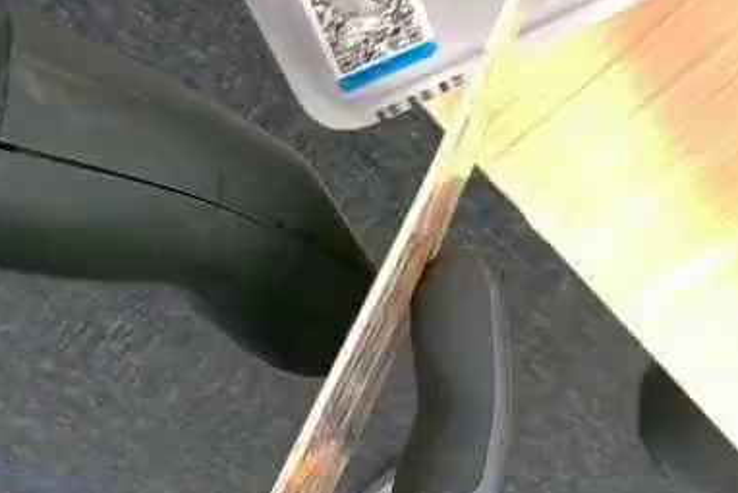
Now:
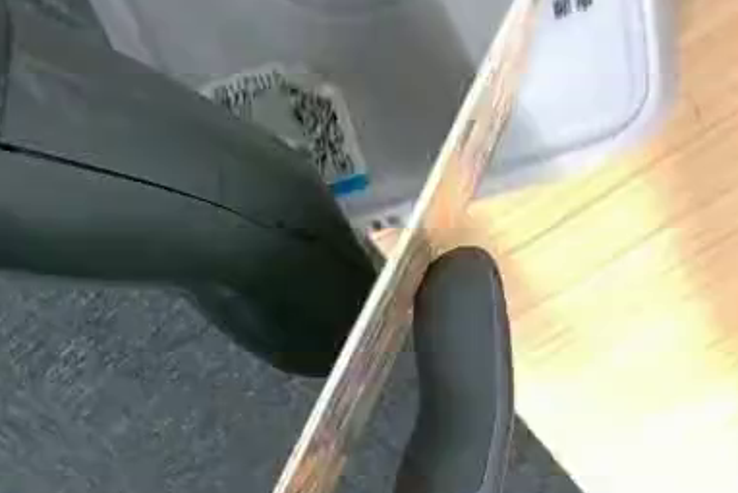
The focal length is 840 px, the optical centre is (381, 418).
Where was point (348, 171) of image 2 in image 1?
[418, 38]
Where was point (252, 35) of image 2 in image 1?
out of view
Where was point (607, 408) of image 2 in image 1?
[649, 250]
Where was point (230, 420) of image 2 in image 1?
[276, 376]
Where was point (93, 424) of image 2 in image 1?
[146, 395]
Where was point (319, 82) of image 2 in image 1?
out of view
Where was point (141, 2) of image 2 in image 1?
out of view
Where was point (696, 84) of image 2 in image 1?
out of view
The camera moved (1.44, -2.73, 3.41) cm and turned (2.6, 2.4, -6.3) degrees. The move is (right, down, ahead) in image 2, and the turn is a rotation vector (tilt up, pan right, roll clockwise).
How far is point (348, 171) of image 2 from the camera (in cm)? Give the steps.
Match in image 1: (418, 38)
Lens distortion: small
Corrected for the turn = (418, 38) rotated by (-2.6, -2.4, 6.3) degrees = (421, 88)
Shift in y = 88 − 171 = -83 px
Pixels from centre = 88 − 418 = -330 px
Depth = (focal length × move down − pixels from centre × move ahead) ÷ shift = (840 × (-2.73) − (-330) × 3.41) ÷ (-83) = (-2293.2 − (-1125.3)) ÷ (-83) = -1167.9 ÷ (-83) = 14.1 cm
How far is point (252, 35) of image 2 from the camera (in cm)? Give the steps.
Match in image 1: out of view, so can't triangulate
Estimated depth ≈ 12.5 cm
